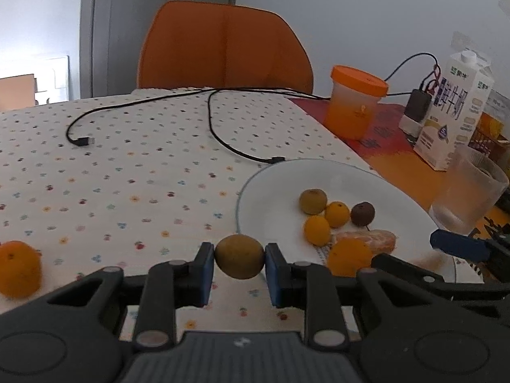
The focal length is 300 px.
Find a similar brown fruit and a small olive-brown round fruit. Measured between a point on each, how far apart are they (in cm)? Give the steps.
Similar brown fruit: at (312, 201), depth ≈ 28.4 cm
Small olive-brown round fruit: at (239, 257), depth ≈ 13.7 cm
Offset in the image plane ≈ 7.1 cm
Depth offset = 28.4 - 13.7 = 14.7 cm
Distance = √(offset in the image plane² + depth offset²) = √(7.1² + 14.7²) = 16.3 cm
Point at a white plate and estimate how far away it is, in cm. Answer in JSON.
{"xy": [273, 187], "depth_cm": 28.5}
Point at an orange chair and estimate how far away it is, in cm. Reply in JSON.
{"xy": [225, 45], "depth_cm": 75.1}
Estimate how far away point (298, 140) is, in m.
0.45
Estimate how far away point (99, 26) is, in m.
1.33
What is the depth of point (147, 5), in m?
1.40
